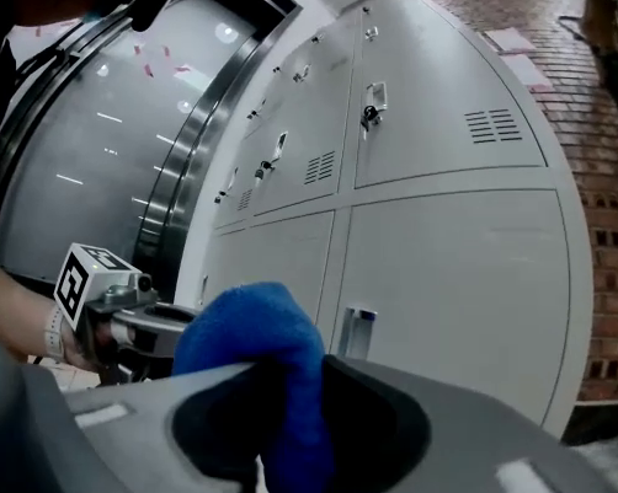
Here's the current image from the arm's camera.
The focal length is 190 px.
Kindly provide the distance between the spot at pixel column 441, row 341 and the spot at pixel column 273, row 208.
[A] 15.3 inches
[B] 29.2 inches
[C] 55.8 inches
A
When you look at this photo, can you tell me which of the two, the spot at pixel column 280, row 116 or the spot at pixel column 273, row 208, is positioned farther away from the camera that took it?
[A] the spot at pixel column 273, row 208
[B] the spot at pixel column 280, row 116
B
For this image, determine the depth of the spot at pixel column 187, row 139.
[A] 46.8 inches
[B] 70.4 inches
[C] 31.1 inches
C
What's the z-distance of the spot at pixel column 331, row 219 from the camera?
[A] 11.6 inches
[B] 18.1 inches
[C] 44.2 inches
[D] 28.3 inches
A
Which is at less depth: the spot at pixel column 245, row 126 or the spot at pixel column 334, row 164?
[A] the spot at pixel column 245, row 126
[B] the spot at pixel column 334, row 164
B
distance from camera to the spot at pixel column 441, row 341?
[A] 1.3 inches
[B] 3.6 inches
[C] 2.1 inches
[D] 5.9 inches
D
